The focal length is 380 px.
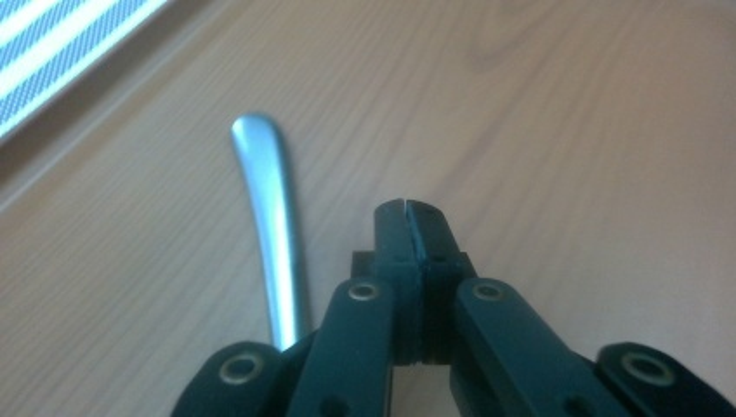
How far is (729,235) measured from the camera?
13.5 cm

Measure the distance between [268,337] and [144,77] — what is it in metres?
0.12

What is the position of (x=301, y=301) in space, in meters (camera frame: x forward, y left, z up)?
(0.120, 0.021, -0.029)

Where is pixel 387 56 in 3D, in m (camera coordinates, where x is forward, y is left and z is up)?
(0.162, -0.008, 0.066)

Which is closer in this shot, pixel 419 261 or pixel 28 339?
pixel 419 261

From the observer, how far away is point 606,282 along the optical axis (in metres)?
0.13

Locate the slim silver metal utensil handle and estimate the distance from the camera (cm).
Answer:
(271, 249), 12.6 cm

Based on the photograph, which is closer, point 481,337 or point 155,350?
point 481,337

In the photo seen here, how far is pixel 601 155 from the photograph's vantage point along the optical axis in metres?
0.15

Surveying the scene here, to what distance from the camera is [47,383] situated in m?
0.11

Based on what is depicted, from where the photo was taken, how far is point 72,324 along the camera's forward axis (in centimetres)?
11.6

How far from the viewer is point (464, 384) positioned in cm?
7.1

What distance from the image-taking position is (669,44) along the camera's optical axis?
0.560ft

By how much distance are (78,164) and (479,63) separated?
163 millimetres

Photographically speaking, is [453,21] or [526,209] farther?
[453,21]

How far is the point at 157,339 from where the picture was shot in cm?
11.5

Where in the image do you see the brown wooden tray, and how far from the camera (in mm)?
(563, 131), 150 mm

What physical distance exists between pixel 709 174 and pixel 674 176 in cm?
1.4

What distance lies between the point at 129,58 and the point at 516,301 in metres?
0.17
